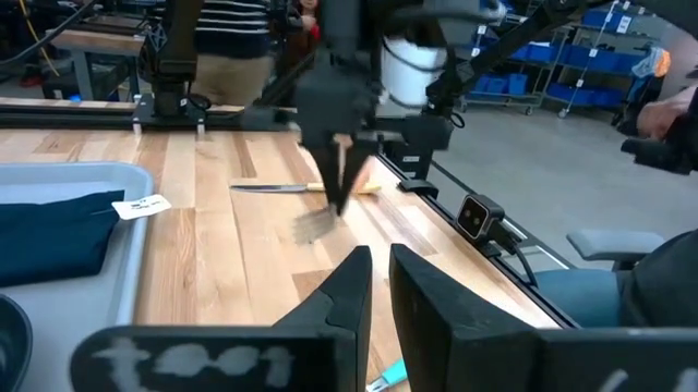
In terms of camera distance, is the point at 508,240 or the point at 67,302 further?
the point at 508,240

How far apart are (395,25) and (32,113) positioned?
664 millimetres

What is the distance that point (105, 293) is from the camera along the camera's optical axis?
0.976 ft

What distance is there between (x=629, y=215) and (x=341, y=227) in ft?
10.15

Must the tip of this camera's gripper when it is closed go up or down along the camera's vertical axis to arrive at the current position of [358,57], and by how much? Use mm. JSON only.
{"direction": "up", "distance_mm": 135}

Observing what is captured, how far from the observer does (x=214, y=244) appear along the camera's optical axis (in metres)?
0.38

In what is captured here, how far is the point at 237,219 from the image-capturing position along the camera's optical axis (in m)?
0.43

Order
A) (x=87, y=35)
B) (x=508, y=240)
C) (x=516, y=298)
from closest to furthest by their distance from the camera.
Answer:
1. (x=516, y=298)
2. (x=508, y=240)
3. (x=87, y=35)

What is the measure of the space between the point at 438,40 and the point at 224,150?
45.6cm

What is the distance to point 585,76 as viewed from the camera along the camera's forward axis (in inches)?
188.09

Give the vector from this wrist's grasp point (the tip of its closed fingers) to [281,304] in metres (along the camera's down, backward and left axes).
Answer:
(0.076, -0.209, 0.073)

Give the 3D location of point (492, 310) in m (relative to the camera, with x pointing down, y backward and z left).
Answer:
(0.021, -0.065, -0.026)

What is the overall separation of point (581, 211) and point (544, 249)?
0.81 meters

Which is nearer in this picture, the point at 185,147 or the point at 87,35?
the point at 185,147

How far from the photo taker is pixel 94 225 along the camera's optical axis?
1.134 ft

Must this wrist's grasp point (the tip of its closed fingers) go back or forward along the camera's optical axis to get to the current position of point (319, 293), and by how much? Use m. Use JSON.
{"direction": "back", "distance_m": 0.036}

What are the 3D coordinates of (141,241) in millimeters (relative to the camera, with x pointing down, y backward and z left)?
(40, -334, 200)

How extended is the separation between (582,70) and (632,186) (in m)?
2.21

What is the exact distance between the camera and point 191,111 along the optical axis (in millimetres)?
686

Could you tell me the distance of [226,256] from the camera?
366 mm

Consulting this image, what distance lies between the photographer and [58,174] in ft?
1.43

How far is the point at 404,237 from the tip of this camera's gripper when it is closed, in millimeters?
338

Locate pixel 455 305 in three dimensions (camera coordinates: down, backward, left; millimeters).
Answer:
(20, -68, -20)

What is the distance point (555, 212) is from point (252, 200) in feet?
8.60

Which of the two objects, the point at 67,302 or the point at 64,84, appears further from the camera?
the point at 64,84

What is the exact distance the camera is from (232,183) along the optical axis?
19.96 inches

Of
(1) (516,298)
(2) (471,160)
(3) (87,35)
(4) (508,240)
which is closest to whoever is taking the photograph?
(1) (516,298)
